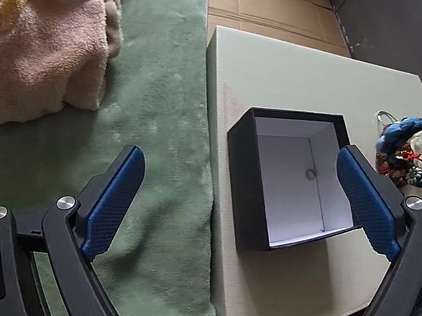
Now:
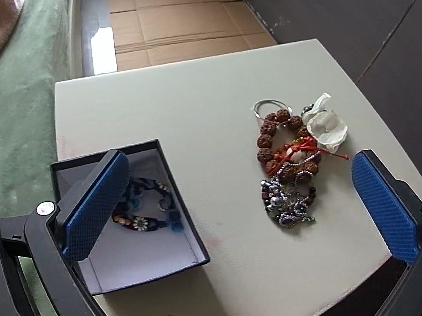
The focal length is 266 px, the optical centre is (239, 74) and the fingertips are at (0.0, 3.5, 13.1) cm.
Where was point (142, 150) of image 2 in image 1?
[324, 120]
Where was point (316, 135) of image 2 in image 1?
[416, 153]
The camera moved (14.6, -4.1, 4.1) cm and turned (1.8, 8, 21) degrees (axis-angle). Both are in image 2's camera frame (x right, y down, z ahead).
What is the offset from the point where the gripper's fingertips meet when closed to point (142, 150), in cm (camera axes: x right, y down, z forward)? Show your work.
In image 1: (324, 120)
Lens distortion: too large to triangulate
Estimated depth ≈ 21.2 cm
Right of the camera ≈ -8.4 cm
Down from the camera ≈ 6.6 cm
Offset = (right, down, depth) - fingertips = (-8.4, 6.6, 21.2) - (0.0, 3.5, 13.1) = (-8.4, 3.1, 8.1) cm
Is that point where the fingertips would close? no
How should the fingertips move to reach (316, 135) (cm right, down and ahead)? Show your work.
In image 1: (416, 153)
Lens distortion: too large to triangulate
Estimated depth ≈ 30.5 cm
Right of the camera ≈ 9.3 cm
Down from the camera ≈ 7.4 cm
Offset = (right, down, depth) - fingertips = (9.3, 7.4, 30.5) - (0.0, 3.5, 13.1) = (9.3, 3.9, 17.4) cm
Is that point where the fingertips would close? no
